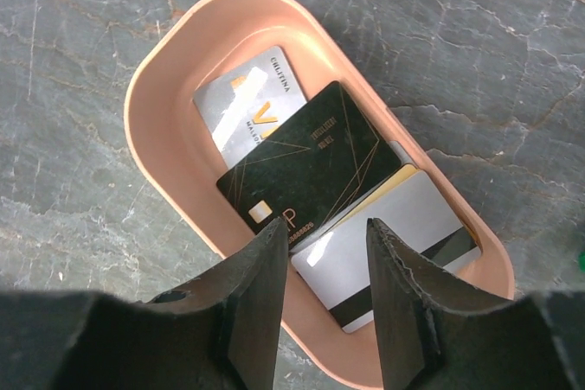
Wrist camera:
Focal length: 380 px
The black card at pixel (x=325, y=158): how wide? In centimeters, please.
5.3 centimeters
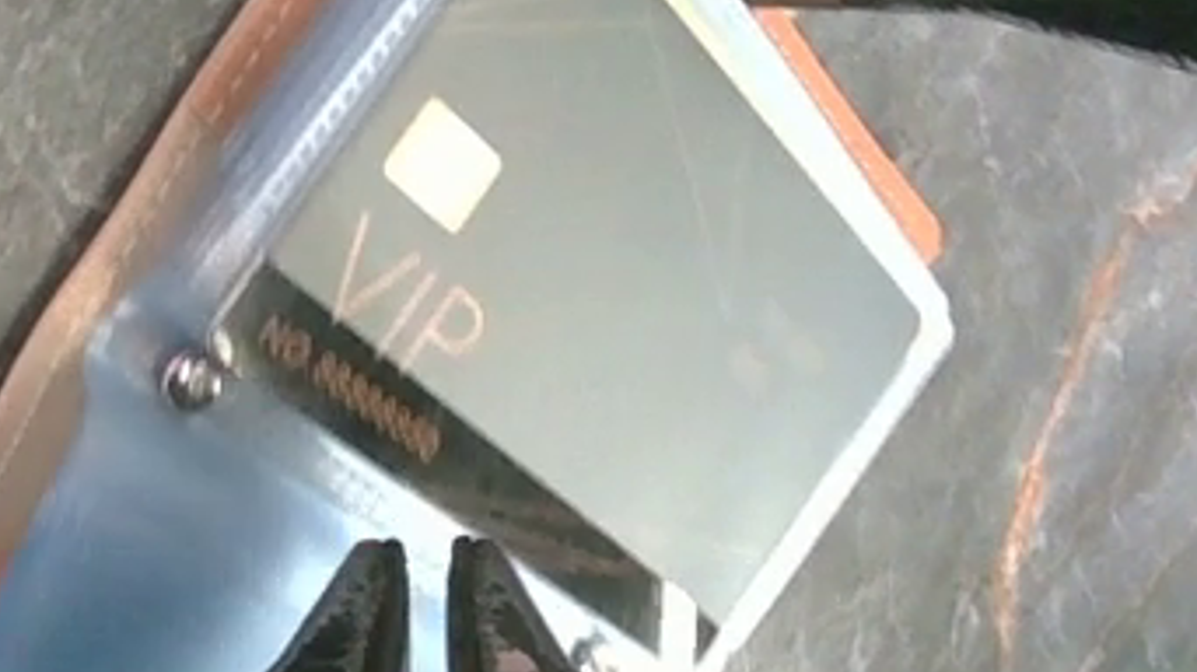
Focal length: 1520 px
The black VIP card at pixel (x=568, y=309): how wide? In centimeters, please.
5.3 centimeters
